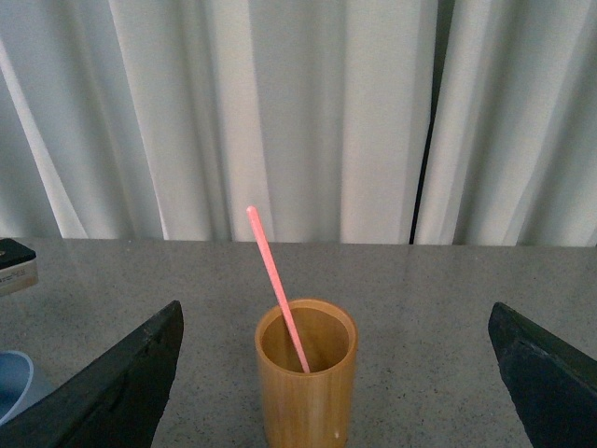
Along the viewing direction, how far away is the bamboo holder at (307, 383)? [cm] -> 26.0 cm, roughly.
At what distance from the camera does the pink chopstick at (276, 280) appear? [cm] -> Around 30.8 cm.
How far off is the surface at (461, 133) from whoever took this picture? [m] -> It's roughly 0.537 m from the lens.
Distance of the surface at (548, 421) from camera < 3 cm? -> No.
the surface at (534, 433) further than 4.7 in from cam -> No.
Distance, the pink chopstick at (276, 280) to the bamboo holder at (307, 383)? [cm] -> 8.5 cm or so.
